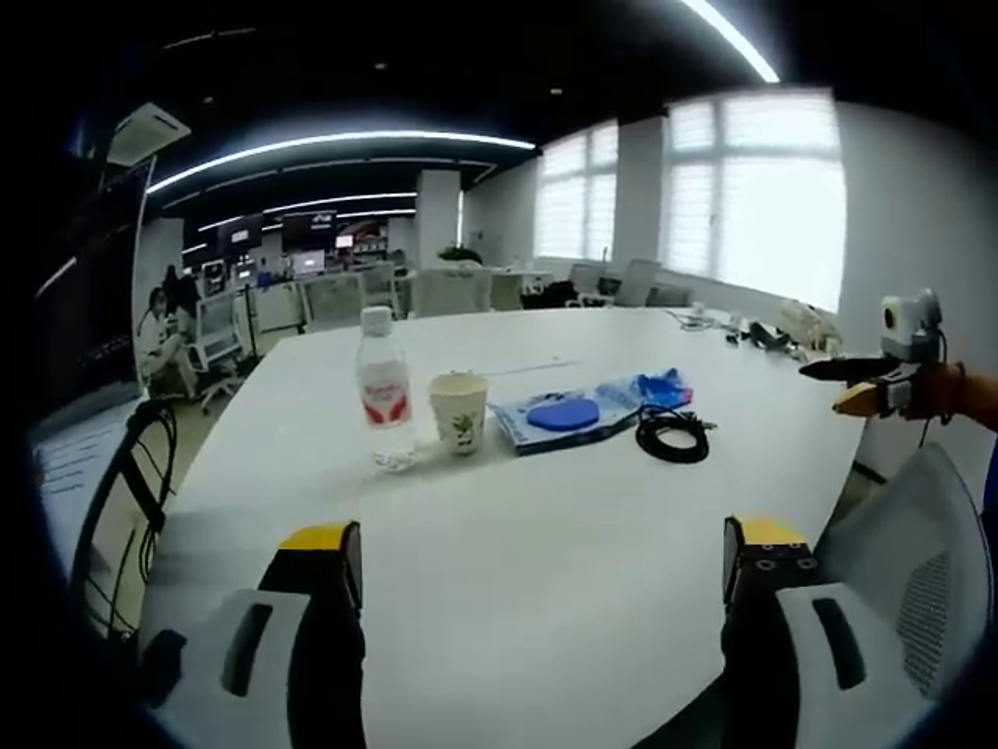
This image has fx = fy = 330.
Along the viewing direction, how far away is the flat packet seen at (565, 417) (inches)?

The camera is 18.0 inches from the flat packet seen at (565, 417).

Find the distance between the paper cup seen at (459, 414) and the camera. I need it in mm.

Roughly 356 millimeters from the viewpoint.

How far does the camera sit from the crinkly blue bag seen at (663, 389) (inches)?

The camera is 22.2 inches from the crinkly blue bag seen at (663, 389).

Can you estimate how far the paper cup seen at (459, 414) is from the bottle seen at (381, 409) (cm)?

approx 8.7 centimeters

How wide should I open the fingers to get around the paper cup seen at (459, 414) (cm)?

Just about 5.9 centimeters.

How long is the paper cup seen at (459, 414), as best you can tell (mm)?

101 millimeters end to end.

